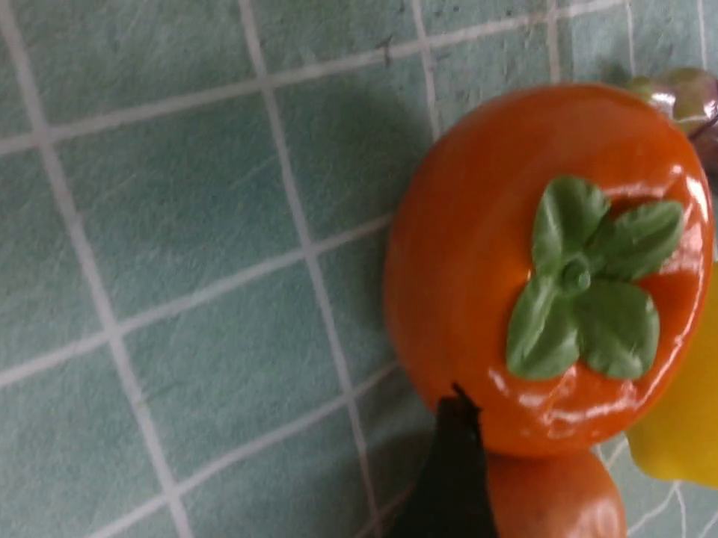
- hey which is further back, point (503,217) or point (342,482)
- point (342,482)
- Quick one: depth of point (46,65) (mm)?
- 129 mm
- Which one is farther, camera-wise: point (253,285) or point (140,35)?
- point (253,285)
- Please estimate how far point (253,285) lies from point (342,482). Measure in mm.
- 61 mm
